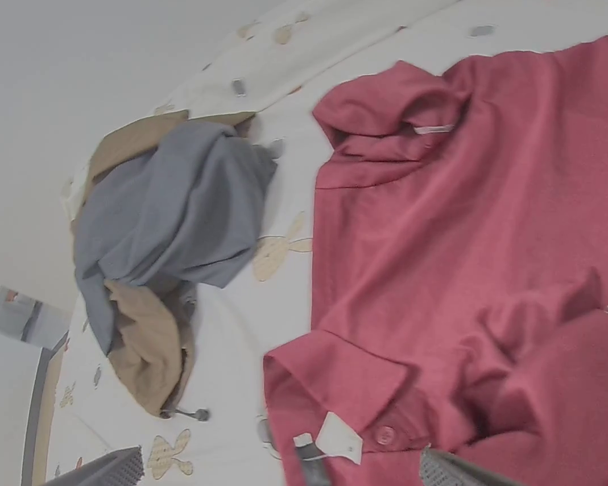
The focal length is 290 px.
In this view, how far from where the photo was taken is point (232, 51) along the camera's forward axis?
632 millimetres

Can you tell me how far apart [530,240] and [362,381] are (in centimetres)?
14.4

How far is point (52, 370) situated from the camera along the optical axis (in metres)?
1.745

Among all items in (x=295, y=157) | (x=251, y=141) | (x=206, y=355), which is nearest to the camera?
(x=206, y=355)

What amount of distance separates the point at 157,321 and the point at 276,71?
0.491m

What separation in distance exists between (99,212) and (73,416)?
0.442m

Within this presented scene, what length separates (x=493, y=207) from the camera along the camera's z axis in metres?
0.195

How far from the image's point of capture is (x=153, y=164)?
353 mm

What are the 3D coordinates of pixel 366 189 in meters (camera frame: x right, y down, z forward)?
(0.057, -0.050, 0.274)

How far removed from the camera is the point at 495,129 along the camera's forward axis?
221 mm

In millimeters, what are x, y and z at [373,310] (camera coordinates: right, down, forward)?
(50, 46, 203)

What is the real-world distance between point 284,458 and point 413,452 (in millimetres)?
84

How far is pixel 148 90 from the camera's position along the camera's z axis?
882mm

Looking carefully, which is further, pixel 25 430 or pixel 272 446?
pixel 25 430

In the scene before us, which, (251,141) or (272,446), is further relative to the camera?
(251,141)

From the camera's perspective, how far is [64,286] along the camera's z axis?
142.3 centimetres

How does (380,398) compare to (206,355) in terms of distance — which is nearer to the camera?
(380,398)

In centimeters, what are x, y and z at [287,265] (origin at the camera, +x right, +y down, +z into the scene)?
(-1.6, 2.2, 29.2)

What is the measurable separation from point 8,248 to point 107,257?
1.563 meters

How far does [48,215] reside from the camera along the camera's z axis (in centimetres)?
108.8

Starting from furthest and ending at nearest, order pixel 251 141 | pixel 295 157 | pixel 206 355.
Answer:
pixel 251 141 → pixel 295 157 → pixel 206 355

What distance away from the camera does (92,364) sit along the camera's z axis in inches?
18.18

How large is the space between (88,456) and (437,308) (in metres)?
0.549
